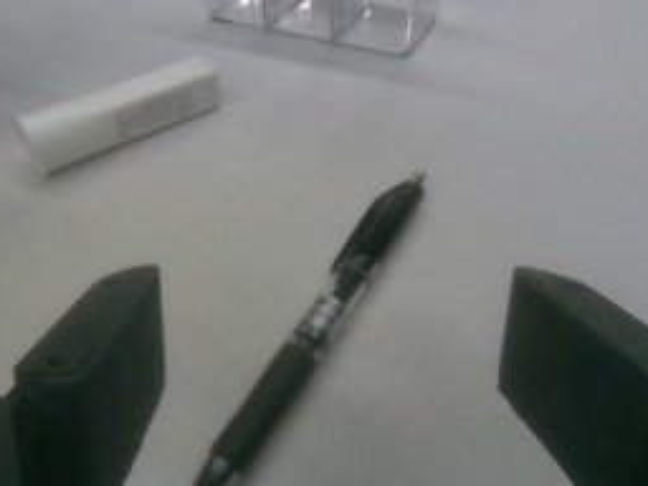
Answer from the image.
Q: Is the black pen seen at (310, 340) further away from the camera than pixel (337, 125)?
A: No.
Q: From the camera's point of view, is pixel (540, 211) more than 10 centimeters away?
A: Yes.
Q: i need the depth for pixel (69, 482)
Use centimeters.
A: Close to 7 centimeters.
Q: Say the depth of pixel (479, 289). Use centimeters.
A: It's 19 centimeters away.
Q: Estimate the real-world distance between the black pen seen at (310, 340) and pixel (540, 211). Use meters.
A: My estimate is 0.11 meters.
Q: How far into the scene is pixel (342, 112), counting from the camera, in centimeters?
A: 26 centimeters, roughly.
